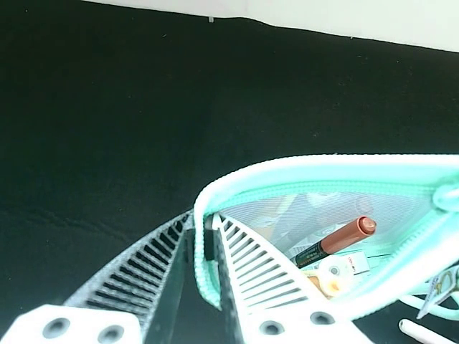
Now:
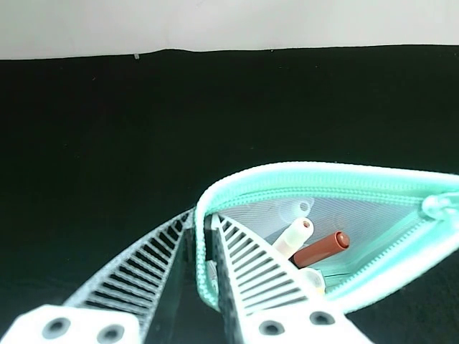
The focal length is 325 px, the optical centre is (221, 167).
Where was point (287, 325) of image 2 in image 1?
on the gripper
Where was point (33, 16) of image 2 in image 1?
out of view
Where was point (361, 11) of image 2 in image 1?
out of view
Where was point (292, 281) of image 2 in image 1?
on the gripper
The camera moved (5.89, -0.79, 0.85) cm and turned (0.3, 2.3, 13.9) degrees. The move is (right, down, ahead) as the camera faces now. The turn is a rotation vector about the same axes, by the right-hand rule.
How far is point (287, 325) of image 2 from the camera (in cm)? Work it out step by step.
Same point in image 1: it moves with the camera, so can't triangulate
Depth ≈ 7.4 cm
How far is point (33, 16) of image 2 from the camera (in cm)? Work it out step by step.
Same point in image 1: out of view, so can't triangulate
Depth ≈ 34.0 cm
